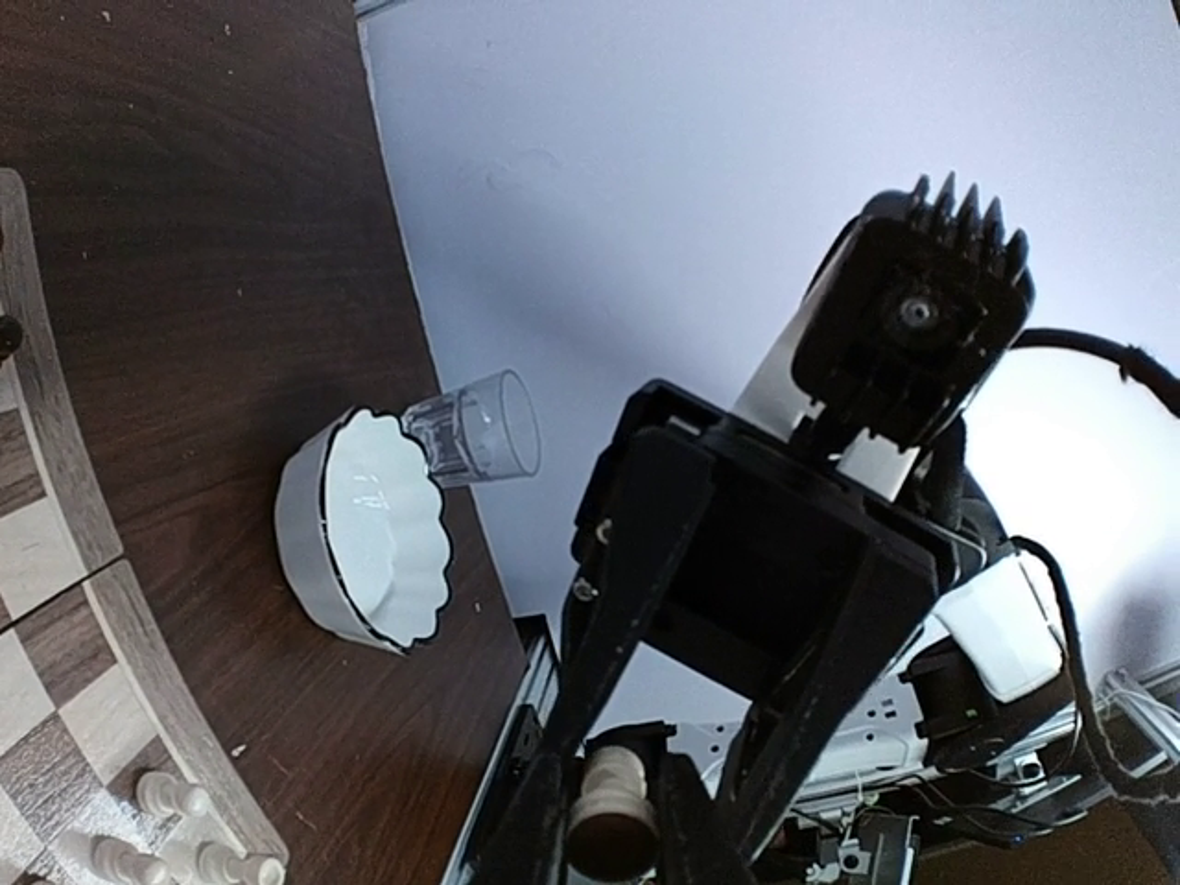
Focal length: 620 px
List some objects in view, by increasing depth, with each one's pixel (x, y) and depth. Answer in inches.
1. white bowl: [364, 546]; 14.3 in
2. clear plastic cup: [487, 428]; 17.0 in

